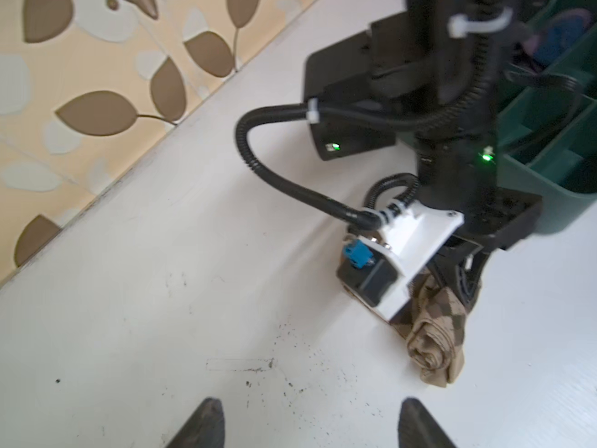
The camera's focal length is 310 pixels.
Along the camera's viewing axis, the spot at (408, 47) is 0.182m out.
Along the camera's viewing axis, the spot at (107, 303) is 0.451m out.
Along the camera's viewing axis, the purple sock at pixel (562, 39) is 0.339m out.
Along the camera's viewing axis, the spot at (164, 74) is 0.574m out.
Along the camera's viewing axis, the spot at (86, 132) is 0.539m out.
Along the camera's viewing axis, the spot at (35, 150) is 0.509m out.
